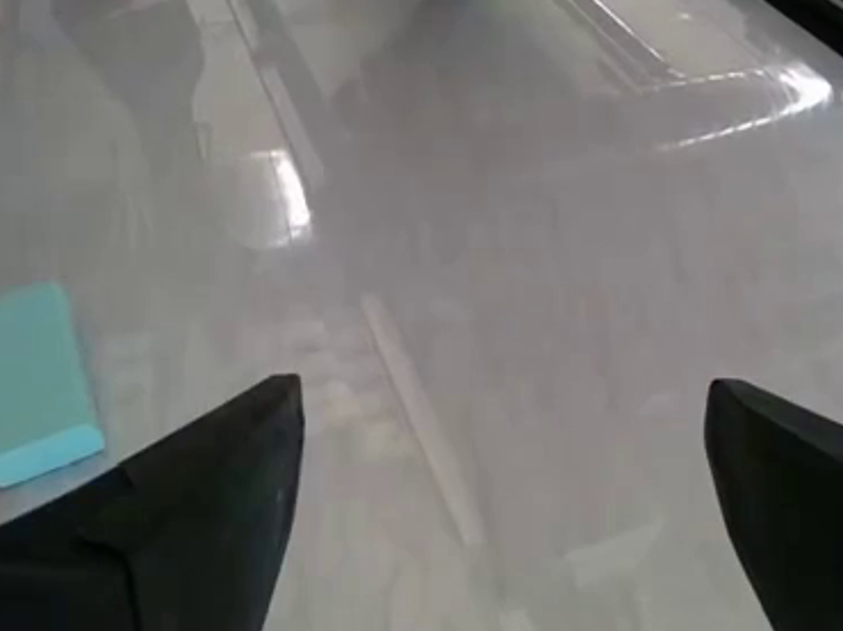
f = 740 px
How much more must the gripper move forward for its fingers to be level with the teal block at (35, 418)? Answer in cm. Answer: 8.4 centimeters
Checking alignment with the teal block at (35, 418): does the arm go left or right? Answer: left
